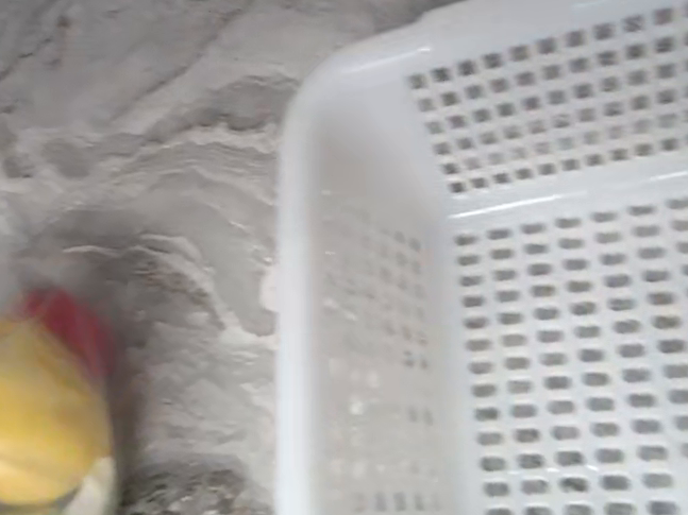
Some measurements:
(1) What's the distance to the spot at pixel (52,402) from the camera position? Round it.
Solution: Roughly 30 centimetres
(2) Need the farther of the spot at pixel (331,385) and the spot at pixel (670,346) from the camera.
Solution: The spot at pixel (670,346)
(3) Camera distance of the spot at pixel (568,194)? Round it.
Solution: Roughly 33 centimetres
